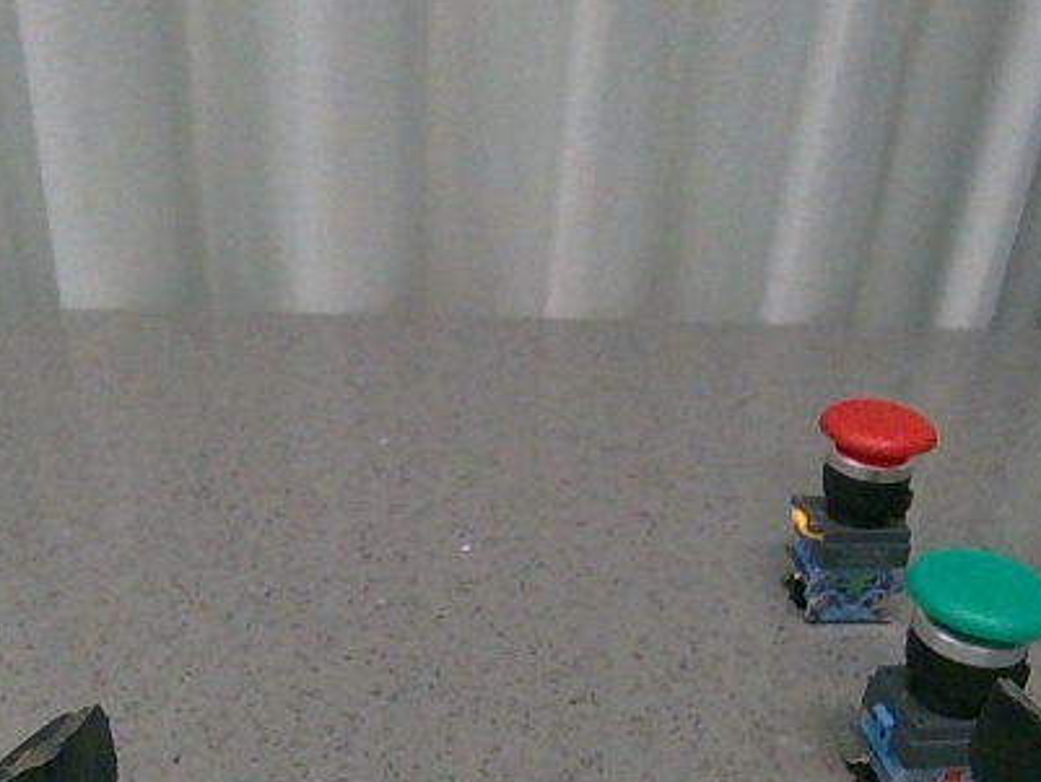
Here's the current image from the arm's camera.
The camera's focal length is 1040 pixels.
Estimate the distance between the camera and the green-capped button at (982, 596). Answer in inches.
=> Its depth is about 10.4 inches.
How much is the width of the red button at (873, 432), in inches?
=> It's about 1.4 inches across.
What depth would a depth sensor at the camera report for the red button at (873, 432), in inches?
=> That's 13.7 inches.
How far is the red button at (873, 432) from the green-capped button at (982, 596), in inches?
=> Around 3.8 inches, point to point.
